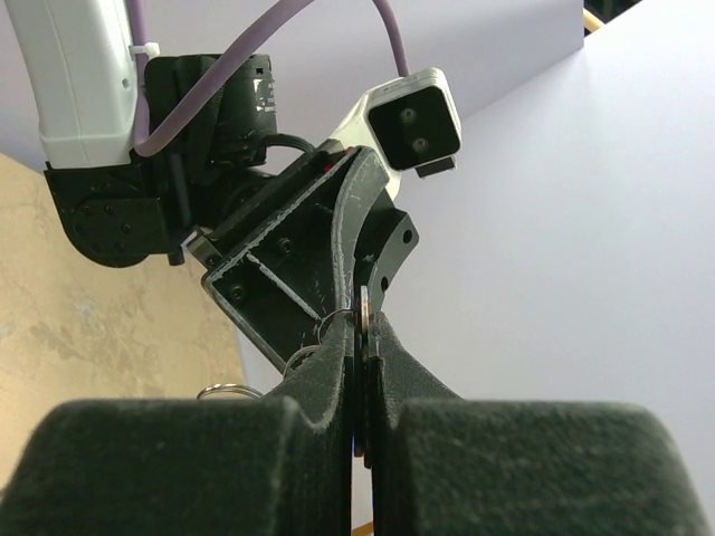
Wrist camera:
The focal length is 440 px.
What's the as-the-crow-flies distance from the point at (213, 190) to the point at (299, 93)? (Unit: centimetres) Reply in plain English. Roughly 57.0 centimeters.
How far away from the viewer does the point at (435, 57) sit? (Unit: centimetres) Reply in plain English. Somewhere near 80.7 centimeters.
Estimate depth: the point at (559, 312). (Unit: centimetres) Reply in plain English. That's 72.6 centimeters.
